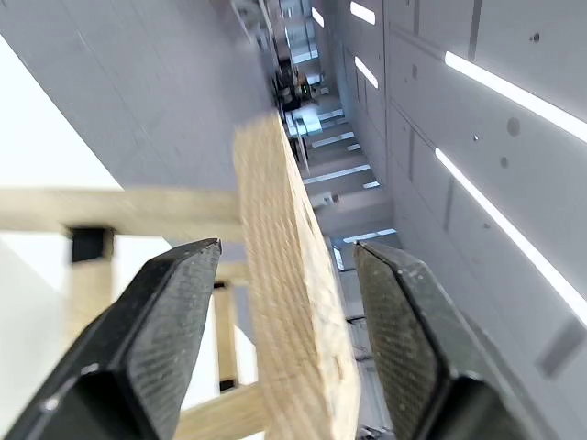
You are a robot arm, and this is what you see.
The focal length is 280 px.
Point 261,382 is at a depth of 0.079 m.
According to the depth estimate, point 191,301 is 0.077 m from the camera.
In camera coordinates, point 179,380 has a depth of 0.069 m.
